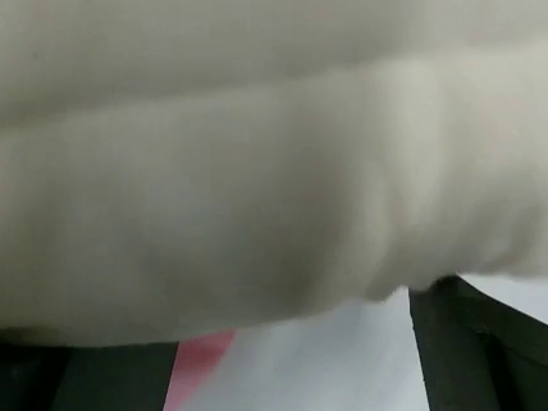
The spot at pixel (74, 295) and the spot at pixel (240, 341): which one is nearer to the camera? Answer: The spot at pixel (74, 295).
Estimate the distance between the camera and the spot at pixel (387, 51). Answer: Approximately 83 mm.
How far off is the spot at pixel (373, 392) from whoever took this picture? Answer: Approximately 207 mm.
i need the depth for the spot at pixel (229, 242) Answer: Approximately 78 mm.
